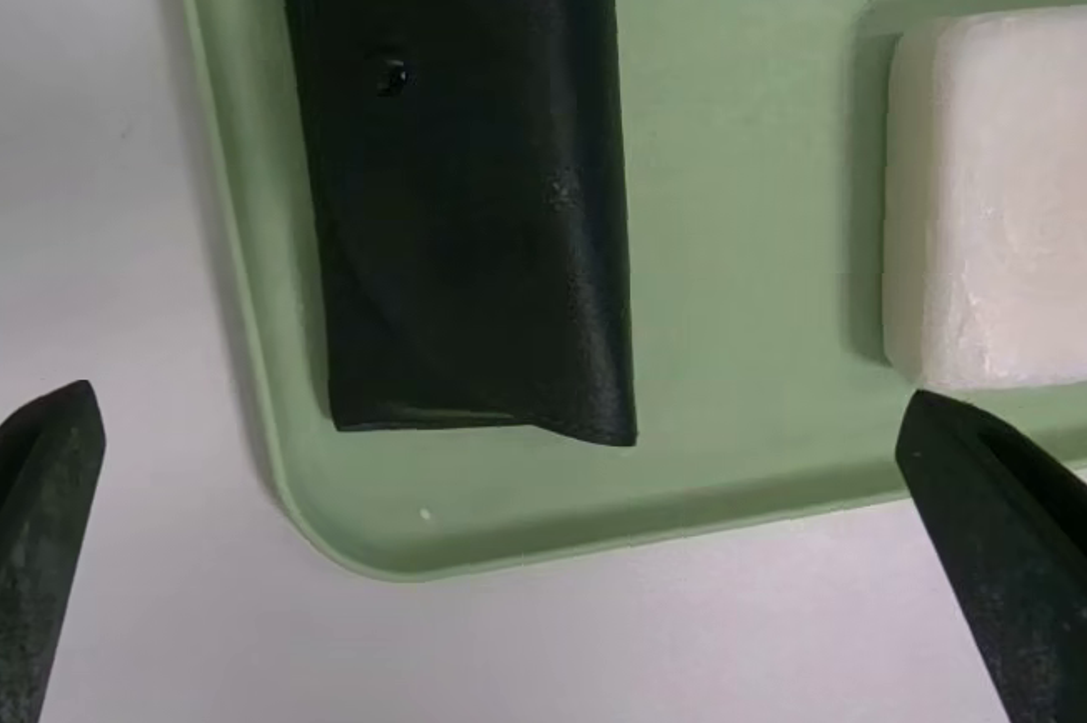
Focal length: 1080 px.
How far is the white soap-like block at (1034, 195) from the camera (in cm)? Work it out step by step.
Physical size ~ 8.4 cm
Edges: (1028, 385), (1041, 9)
Apparent size = sqrt((1041 - 1028)**2 + (385 - 9)**2) = 376 px
Depth = focal length * physical size / apparent size = 1080 * 8.4 / 376 = 24.1 cm
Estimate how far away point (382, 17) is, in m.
0.218
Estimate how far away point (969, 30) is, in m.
0.235
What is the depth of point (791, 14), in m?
0.255
